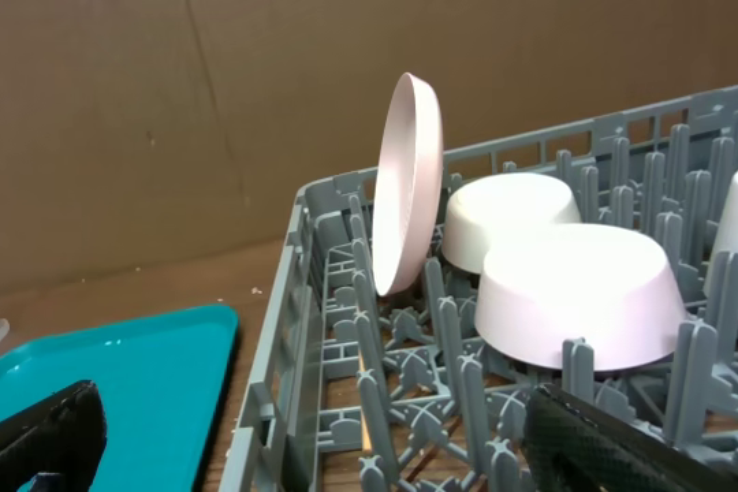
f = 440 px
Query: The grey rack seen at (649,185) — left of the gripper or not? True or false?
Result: false
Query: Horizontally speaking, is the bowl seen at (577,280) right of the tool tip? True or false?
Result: true
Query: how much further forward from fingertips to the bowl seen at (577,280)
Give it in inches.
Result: I'd say 5 inches.
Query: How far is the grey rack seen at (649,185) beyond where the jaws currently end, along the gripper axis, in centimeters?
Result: 30 centimeters more.
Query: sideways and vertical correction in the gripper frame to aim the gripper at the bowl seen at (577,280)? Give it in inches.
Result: Move 6 inches to the right and 2 inches down.
